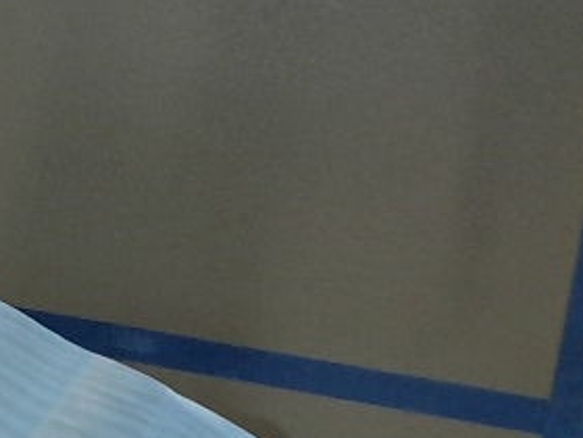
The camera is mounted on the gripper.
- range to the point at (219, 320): 277 mm
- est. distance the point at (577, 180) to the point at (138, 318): 128 mm
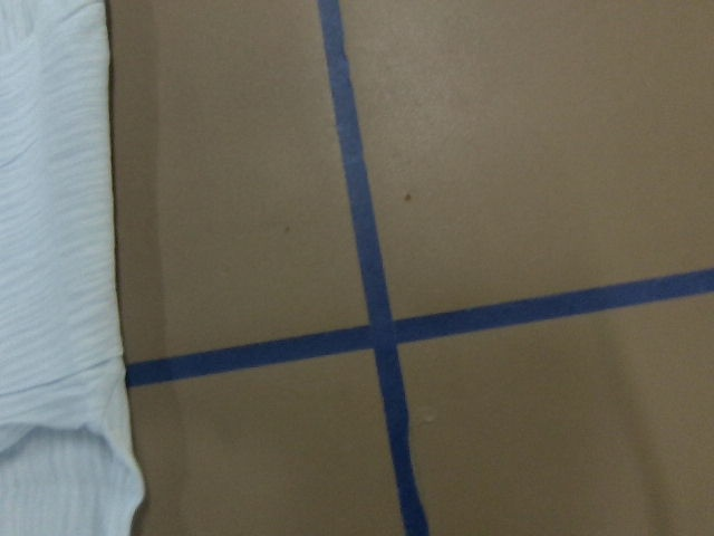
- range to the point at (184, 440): 222 mm
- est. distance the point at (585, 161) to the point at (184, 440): 212 mm
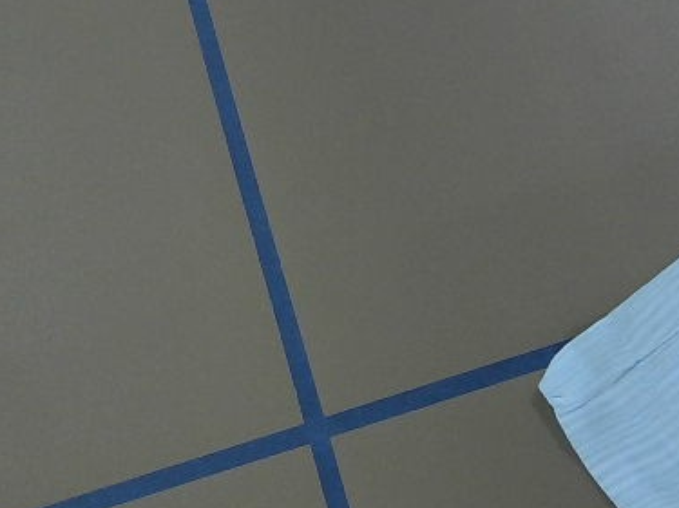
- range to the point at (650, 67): 437 mm
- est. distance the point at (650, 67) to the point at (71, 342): 332 mm
